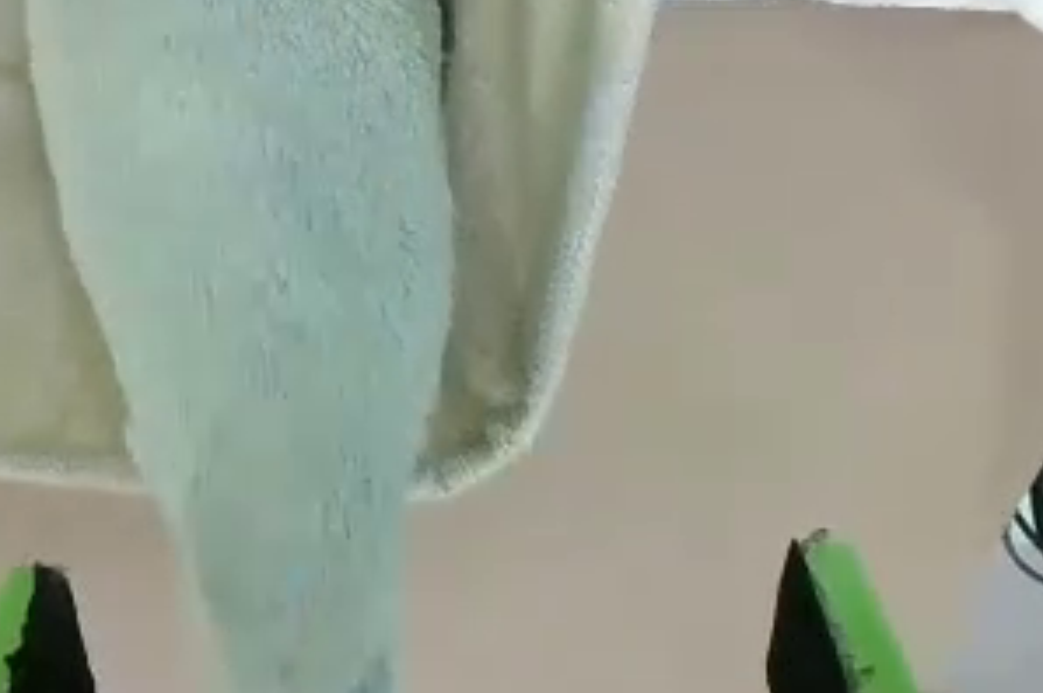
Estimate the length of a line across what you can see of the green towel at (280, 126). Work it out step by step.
Physical span ~ 6.2 cm
Edge pixels: (45, 140), (440, 117)
Span in pixels = sqrt((440 - 45)**2 + (140 - 117)**2) = 396 px
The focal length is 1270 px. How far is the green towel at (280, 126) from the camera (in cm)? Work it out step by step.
Depth = focal length * physical span / span in pixels = 1270 * 6.2 / 396 = 19.9 cm
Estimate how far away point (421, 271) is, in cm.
18.1
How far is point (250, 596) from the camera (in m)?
0.15
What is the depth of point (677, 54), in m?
0.34
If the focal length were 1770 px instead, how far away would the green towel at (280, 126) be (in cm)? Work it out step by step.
Depth = focal length * physical span / span in pixels = 1770 * 6.2 / 396 = 27.7 cm
